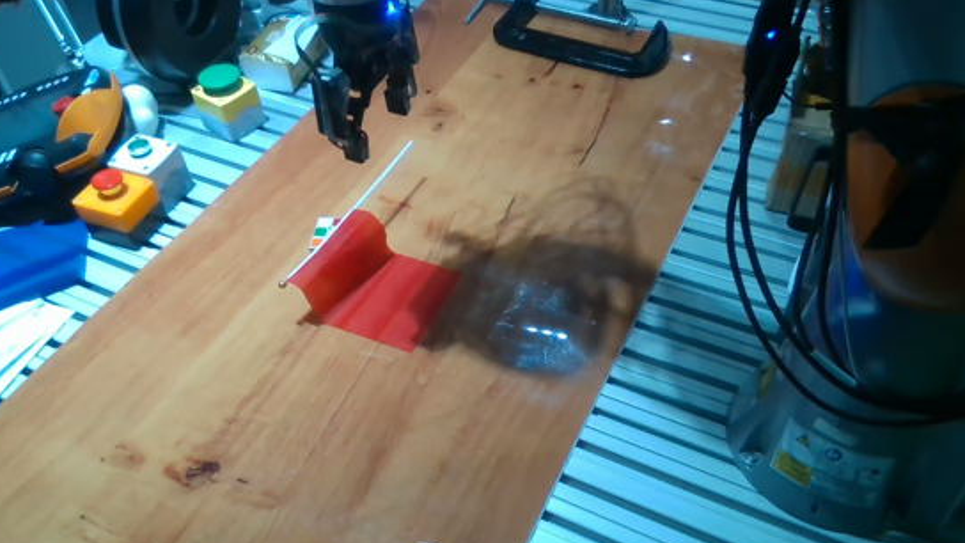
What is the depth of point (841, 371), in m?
0.668
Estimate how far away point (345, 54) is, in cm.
73.2
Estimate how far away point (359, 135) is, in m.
0.786
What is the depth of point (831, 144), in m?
0.535
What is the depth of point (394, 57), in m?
0.786
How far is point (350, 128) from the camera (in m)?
0.772
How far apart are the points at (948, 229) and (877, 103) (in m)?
0.085
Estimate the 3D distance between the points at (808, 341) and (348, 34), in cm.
47.7
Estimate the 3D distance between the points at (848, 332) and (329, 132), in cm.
48.9
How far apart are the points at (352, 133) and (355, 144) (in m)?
0.015
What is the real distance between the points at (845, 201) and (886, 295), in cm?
6.6
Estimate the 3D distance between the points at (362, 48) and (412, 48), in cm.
10.7
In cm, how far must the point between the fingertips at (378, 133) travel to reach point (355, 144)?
5.4
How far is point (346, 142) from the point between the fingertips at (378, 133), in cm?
6.0
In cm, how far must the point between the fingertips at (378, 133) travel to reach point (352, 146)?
6.0
